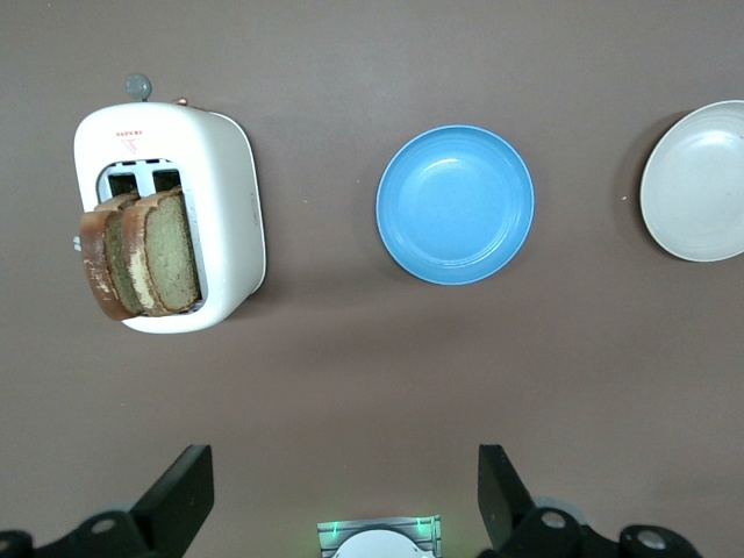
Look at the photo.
<question>With the picture turned half a revolution, where would the toaster lie relative to the gripper, right or left?</question>
<answer>Right.</answer>
<question>From the camera's view, which side of the gripper, right or left, is the same side the toaster is on?</question>
<answer>Left.</answer>
